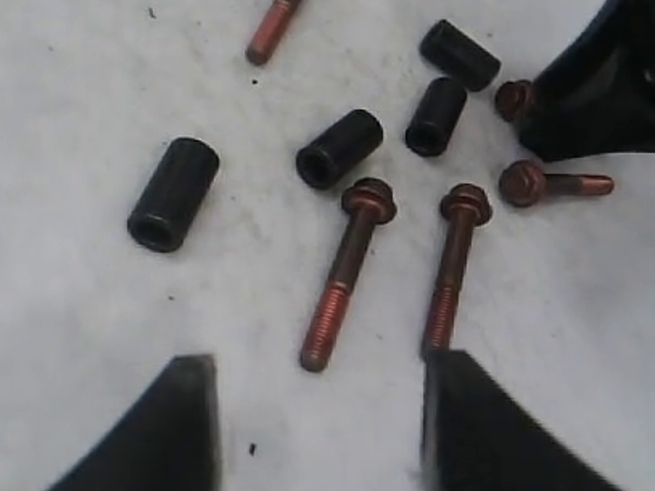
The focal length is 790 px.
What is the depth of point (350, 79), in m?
0.323
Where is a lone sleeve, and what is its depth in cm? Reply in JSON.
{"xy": [174, 195], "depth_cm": 23.4}
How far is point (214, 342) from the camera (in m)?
0.236
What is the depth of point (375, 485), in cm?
24.2
